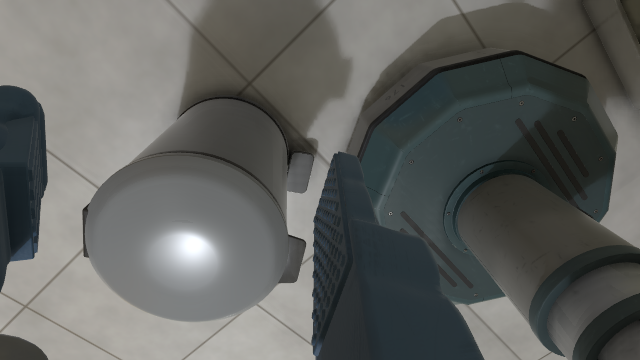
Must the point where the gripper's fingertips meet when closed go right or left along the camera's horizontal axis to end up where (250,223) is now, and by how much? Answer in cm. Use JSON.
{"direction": "left", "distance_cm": 8.3}

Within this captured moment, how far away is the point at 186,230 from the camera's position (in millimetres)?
411

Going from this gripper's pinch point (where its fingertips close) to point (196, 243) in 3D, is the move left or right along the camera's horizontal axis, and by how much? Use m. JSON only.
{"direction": "left", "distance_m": 0.144}

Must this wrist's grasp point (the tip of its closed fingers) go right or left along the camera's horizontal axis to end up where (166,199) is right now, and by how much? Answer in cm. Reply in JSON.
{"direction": "left", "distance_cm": 17.2}

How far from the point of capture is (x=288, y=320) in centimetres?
98.8

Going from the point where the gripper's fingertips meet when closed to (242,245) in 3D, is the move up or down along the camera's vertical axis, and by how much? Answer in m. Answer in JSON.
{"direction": "down", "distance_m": 0.076}

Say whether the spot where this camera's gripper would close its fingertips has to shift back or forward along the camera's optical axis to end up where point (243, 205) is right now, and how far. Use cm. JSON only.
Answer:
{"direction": "forward", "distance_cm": 27.4}

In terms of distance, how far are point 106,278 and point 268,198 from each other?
0.225 metres

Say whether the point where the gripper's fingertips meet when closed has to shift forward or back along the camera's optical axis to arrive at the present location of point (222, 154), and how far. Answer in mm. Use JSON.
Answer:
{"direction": "forward", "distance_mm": 299}

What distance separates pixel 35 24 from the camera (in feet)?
2.145

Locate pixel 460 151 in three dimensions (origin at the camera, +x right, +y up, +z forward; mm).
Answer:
(235, 48, 605)

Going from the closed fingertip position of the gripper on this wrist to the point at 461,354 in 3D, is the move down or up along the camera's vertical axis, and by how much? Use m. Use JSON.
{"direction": "down", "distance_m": 0.026}

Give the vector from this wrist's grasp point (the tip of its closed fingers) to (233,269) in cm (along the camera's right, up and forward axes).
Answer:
(-10.6, -10.7, 29.6)

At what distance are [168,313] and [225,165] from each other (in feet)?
0.716

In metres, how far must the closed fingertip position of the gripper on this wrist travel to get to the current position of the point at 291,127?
0.638

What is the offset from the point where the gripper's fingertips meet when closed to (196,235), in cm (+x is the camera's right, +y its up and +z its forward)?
(-14.3, -6.1, 26.9)

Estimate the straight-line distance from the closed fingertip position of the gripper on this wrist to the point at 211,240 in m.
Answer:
0.310

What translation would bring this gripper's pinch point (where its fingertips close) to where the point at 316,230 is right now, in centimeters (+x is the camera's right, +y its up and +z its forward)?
(-0.2, -1.6, -1.3)

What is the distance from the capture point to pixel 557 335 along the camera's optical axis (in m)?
0.417

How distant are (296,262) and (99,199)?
0.247 meters
